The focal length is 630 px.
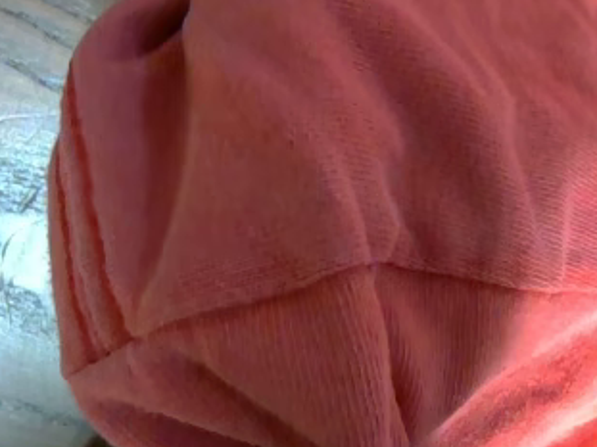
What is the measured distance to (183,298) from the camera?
104 millimetres

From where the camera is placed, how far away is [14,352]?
165 millimetres

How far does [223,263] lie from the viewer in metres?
0.10

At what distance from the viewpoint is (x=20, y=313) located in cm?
16.2

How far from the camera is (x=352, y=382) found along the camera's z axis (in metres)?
0.09

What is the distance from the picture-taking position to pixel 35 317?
0.535 feet

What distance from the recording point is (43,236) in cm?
15.7

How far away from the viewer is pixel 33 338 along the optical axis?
6.48 inches
